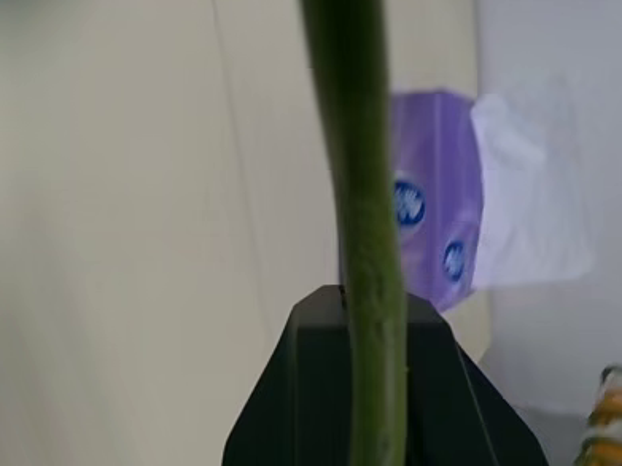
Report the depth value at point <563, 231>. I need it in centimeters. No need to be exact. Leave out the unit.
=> 38
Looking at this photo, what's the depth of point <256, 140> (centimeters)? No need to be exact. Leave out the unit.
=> 29
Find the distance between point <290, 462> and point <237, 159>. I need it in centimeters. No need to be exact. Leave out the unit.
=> 22
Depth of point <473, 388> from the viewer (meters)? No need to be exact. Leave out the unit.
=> 0.07
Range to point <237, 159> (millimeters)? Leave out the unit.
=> 273
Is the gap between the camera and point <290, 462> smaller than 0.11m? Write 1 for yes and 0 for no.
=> 1
